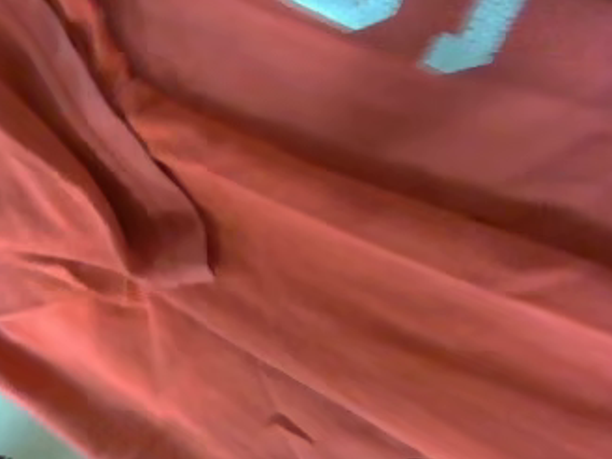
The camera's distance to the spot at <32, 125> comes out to 0.16 m.
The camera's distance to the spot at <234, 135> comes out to 0.15 m.
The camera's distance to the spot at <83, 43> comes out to 0.16 m.
